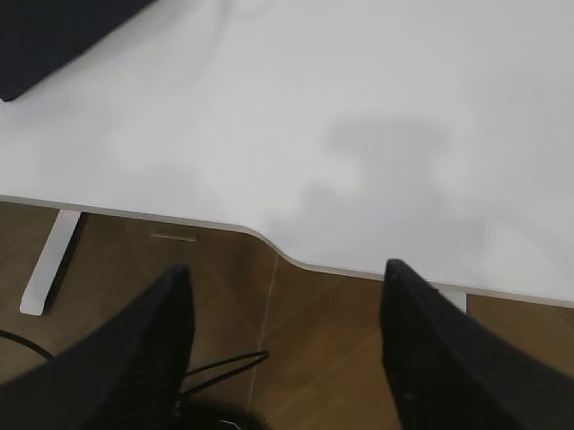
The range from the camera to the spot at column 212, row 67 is 45 cm.
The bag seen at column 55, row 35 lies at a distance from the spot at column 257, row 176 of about 24 cm.
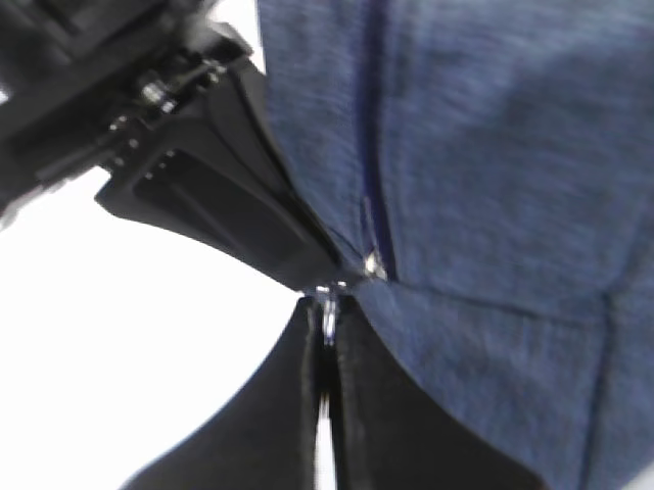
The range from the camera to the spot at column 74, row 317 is 35 cm.
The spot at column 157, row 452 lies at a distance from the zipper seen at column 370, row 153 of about 20 cm.
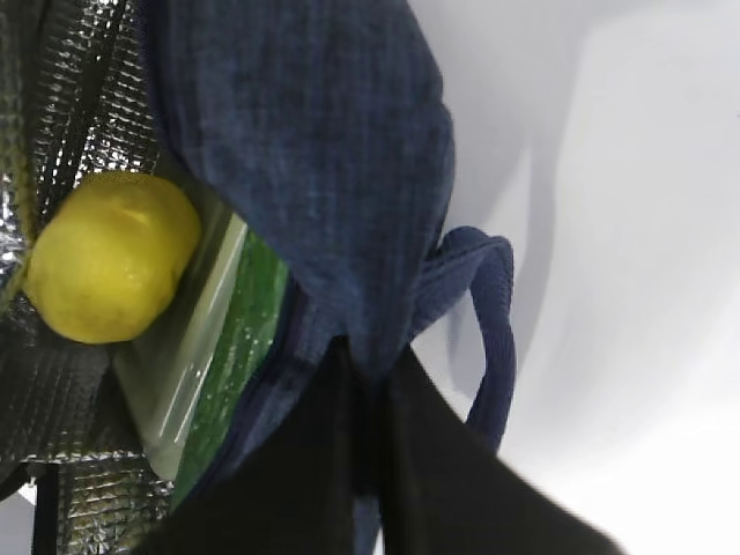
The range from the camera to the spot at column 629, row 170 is 21 cm.
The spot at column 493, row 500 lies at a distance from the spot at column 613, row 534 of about 21 cm.
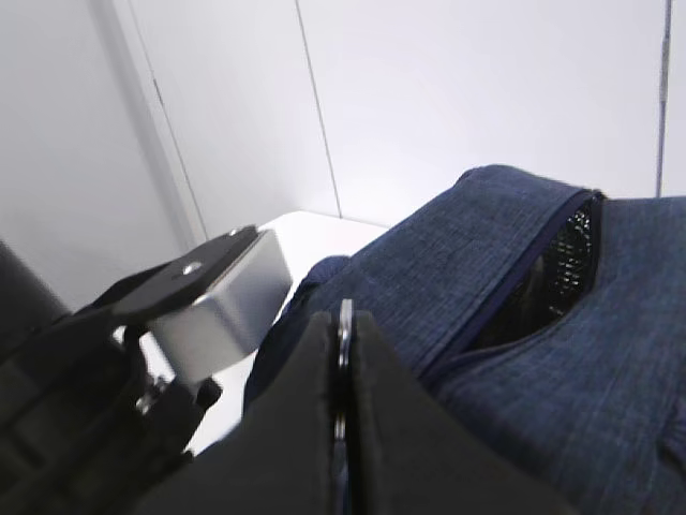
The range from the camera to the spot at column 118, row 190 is 101 cm.
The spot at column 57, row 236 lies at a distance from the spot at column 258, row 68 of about 48 cm.
